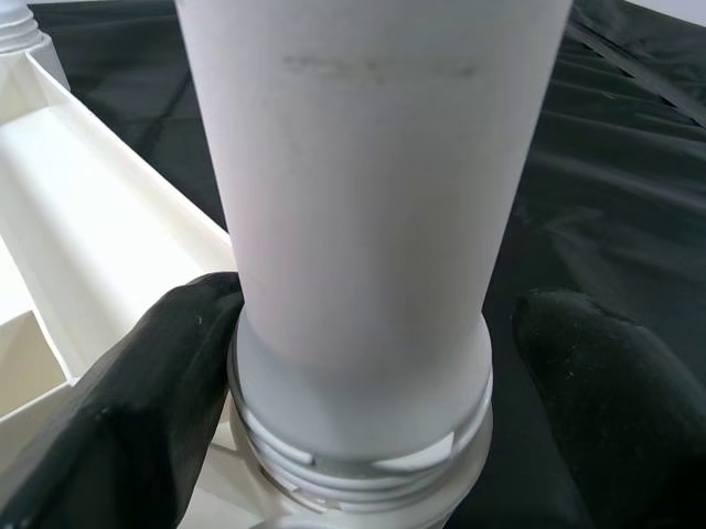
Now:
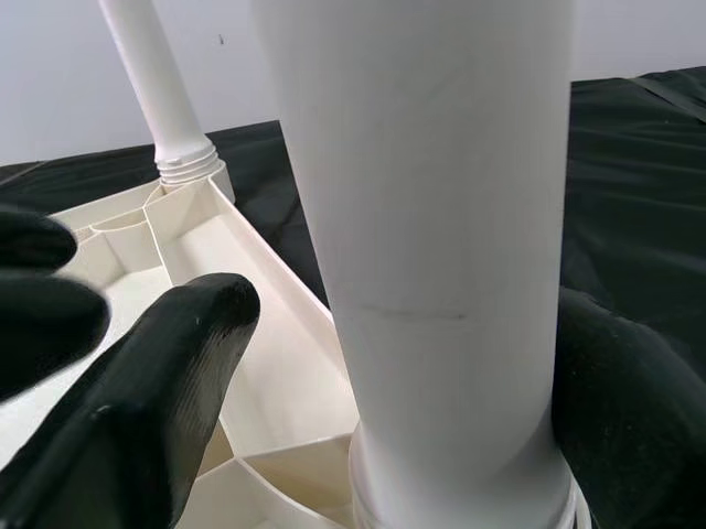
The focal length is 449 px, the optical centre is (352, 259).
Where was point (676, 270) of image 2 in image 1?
[560, 172]
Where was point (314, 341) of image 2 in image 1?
[219, 251]
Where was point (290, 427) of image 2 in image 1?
hidden
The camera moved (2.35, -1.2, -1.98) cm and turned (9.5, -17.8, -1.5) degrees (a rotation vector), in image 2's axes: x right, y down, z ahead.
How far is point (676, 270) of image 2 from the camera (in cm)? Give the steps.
Same point in image 1: (560, 172)
Lens distortion: small
With the camera's turn undone = (560, 172) rotated by (-9.5, 17.8, 1.5) degrees = (761, 246)
Parallax in x = 761 - 676 = 85 px
Pixels from centre = 761 - 352 = 409 px
Depth = (focal length * move right - pixels from centre * move ahead) / parallax = (449 * 2.35 - 409 * (-1.98)) / 85 = (1055.15 - (-809.82)) / 85 = 1864.97 / 85 = 21.9 cm
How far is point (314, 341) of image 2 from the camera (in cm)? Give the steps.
Same point in image 1: (219, 251)
Lens distortion: small
With the camera's turn undone = (219, 251) rotated by (-9.5, 17.8, 1.5) degrees = (361, 324)
Parallax in x = 361 - 314 = 47 px
Pixels from centre = 361 - 352 = 9 px
Depth = (focal length * move right - pixels from centre * move ahead) / parallax = (449 * 2.35 - 9 * (-1.98)) / 47 = (1055.15 - (-17.82)) / 47 = 1072.97 / 47 = 22.8 cm
